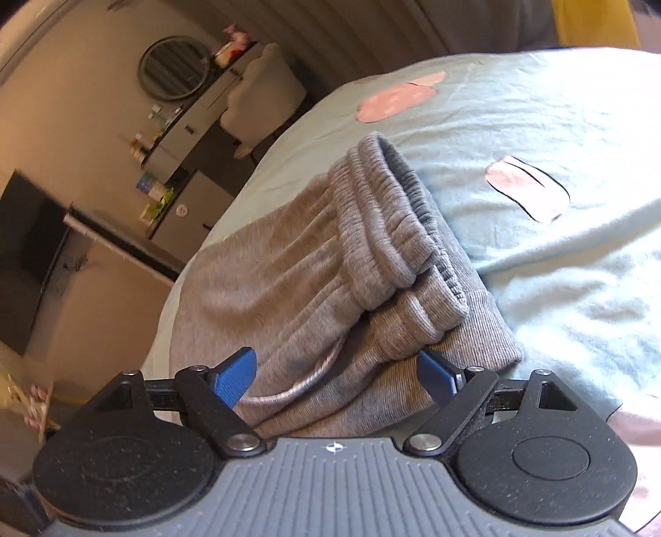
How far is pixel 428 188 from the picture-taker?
25.0cm

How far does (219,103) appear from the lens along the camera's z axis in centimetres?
127.8

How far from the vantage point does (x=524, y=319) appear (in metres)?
0.149

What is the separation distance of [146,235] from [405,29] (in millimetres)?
1560

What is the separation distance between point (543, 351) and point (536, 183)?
124 mm

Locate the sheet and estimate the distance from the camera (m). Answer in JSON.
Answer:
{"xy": [558, 145], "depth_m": 0.180}

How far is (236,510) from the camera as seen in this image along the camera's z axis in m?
0.038

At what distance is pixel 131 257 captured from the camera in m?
1.343

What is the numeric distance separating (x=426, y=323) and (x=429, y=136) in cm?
22.9

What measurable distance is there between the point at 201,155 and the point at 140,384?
154.3cm

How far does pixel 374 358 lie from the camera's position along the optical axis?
0.165 m

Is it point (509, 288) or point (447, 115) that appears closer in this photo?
point (509, 288)

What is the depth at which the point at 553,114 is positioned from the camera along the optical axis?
0.194 m

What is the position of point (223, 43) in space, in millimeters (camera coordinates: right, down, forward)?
(-712, -1492, 1408)

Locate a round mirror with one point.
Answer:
(174, 68)

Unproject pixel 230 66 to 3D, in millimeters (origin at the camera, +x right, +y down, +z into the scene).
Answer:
(-562, -1135, 1268)

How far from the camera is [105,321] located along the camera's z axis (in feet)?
5.065

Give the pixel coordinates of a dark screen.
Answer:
(29, 260)

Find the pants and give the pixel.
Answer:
[289,298]

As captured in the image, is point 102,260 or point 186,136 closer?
point 186,136

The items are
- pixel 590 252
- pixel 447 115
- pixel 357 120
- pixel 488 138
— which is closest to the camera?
pixel 590 252
